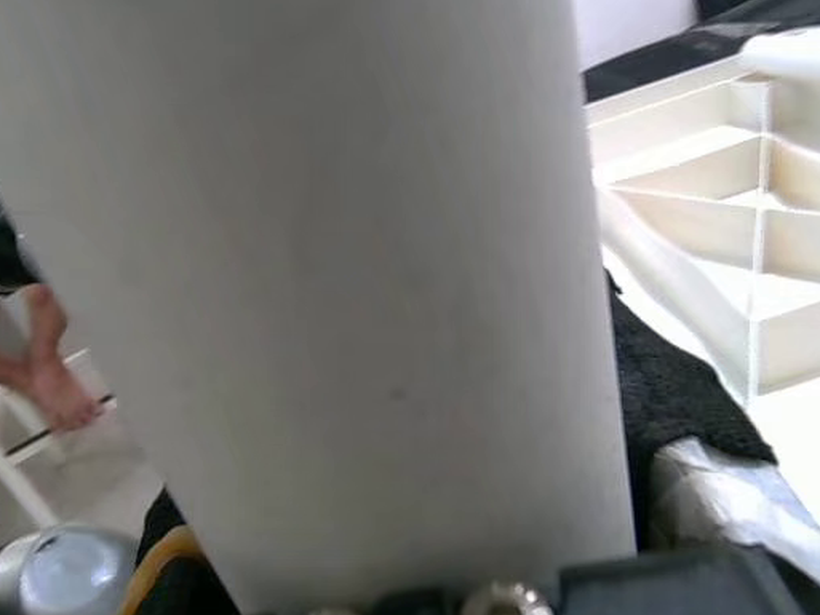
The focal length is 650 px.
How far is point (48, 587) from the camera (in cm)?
31.6
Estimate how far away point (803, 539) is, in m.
0.066
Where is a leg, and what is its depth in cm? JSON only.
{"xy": [358, 230], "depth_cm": 4.8}
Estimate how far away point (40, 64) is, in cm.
4.4
